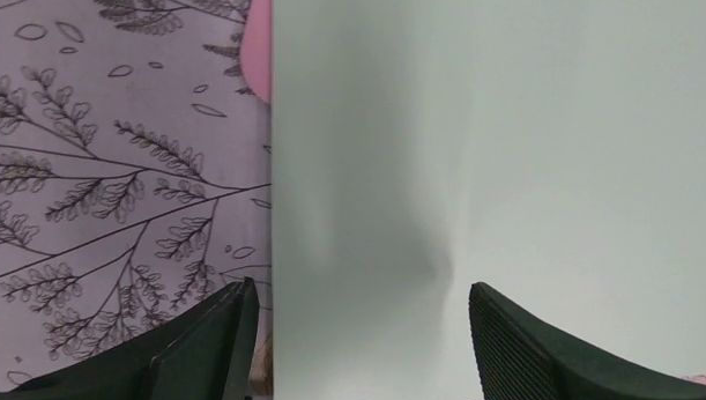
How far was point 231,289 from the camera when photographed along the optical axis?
5.26 inches

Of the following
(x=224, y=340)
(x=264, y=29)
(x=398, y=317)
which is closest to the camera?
(x=224, y=340)

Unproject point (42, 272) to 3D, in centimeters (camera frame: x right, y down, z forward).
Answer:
(-8.6, 2.0, 13.8)

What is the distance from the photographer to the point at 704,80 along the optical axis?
0.176 m

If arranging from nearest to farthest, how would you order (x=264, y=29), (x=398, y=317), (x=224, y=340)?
(x=224, y=340), (x=264, y=29), (x=398, y=317)

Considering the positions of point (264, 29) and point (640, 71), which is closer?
point (264, 29)

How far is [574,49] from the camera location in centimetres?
16.3

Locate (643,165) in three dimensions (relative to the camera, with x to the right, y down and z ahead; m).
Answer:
(0.104, -0.012, 0.175)

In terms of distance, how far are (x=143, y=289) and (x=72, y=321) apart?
2.1 centimetres

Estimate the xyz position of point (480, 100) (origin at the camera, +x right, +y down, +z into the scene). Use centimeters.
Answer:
(4.0, -3.1, 15.8)

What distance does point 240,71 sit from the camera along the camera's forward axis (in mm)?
141

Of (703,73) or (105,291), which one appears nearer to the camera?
(105,291)

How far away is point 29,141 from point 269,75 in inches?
2.55

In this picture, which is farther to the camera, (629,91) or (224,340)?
(629,91)

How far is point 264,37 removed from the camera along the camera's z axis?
0.140m

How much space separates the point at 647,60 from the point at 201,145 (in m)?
0.150

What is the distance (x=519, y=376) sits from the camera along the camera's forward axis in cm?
9.8

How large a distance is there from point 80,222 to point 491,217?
0.124 metres

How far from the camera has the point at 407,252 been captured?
0.523 feet

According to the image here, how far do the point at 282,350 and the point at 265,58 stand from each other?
8.8 centimetres

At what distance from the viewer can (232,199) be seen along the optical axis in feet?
0.483

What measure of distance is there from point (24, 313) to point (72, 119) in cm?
5.6

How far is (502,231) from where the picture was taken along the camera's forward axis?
6.54 inches
